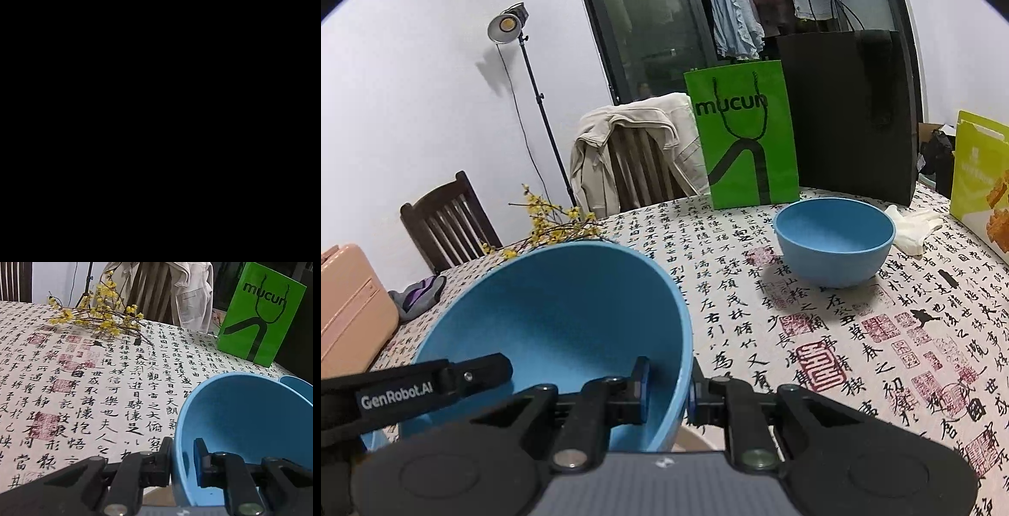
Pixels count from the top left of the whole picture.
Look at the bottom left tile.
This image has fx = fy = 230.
Give me the depth of the big bowl seen at (260,427).
0.192 m
Which is nearer to us in this shot, the table seen at (32,381) or the spot at (117,264)?
the table seen at (32,381)
Estimate the camera's range to the spot at (126,488).
0.073 m
In this image, which is closer: the spot at (103,355) or the spot at (188,296)?
the spot at (103,355)
quick check: the spot at (40,317) or the spot at (129,494) closer to cam?
the spot at (129,494)
